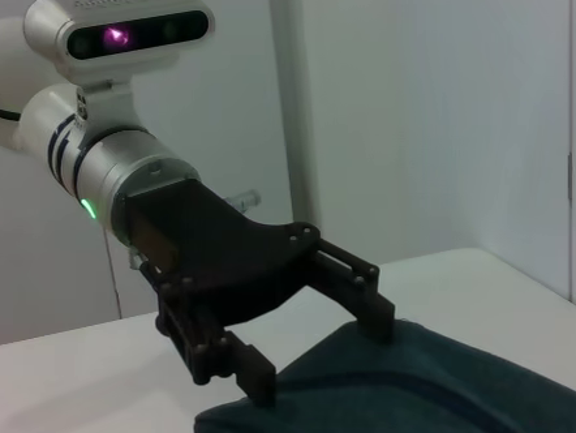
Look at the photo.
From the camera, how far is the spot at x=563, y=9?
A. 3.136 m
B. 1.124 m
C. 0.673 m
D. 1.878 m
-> C
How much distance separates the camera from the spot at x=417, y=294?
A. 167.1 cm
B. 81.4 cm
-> B
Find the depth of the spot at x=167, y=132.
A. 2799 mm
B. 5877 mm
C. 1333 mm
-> C
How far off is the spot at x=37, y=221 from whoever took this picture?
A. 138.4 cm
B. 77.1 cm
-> A
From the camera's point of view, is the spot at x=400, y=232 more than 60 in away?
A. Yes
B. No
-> B
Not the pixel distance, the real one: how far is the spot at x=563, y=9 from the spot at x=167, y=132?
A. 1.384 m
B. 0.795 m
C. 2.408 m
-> B
